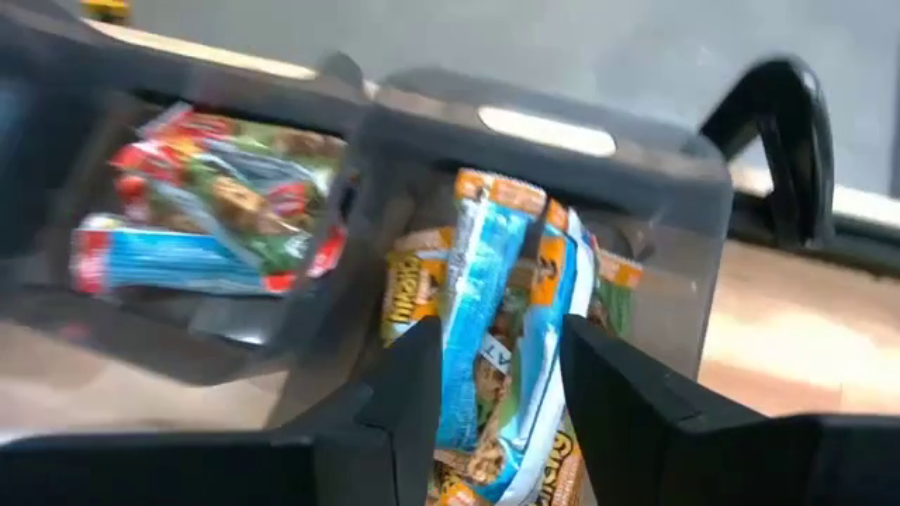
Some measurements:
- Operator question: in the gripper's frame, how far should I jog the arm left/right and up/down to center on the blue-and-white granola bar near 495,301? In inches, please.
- Move 0.2 in right and 1.0 in down.
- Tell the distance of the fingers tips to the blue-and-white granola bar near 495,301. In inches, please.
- Looks like 2.9 in.
